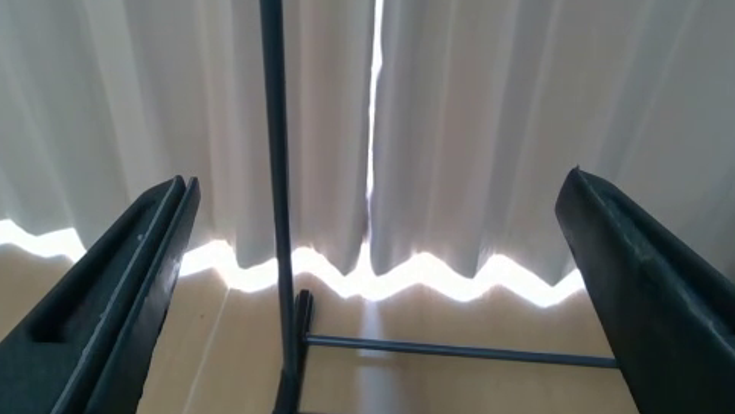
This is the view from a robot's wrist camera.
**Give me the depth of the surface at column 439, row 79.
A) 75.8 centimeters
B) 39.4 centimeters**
A) 75.8 centimeters

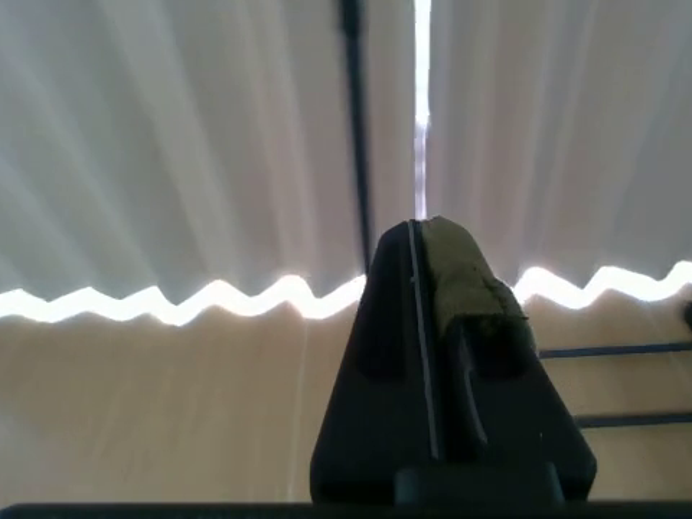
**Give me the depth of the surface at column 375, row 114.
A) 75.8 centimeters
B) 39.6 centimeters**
A) 75.8 centimeters

